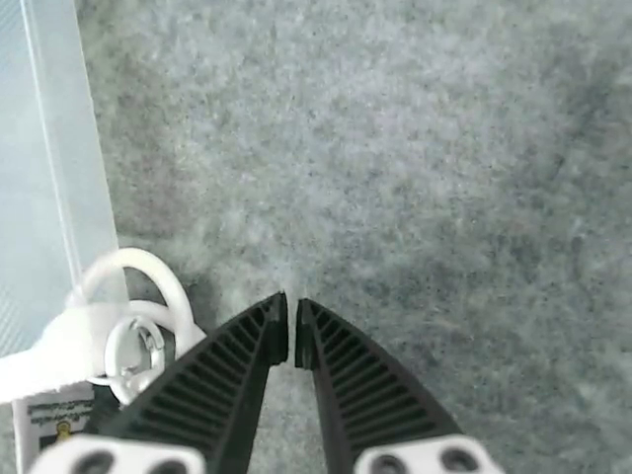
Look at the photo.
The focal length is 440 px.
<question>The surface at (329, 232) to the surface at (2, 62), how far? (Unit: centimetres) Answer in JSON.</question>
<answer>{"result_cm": 12.7}</answer>
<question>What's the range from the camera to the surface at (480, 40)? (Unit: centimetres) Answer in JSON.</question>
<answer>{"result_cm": 14.3}</answer>
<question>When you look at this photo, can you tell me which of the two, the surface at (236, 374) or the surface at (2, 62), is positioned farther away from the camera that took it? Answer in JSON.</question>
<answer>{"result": "surface at (2, 62)"}</answer>
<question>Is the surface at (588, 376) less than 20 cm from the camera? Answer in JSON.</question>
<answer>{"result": true}</answer>
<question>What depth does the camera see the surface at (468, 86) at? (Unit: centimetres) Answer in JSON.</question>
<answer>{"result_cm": 14.2}</answer>
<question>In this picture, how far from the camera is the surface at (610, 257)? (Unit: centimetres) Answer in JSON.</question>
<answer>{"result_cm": 13.2}</answer>
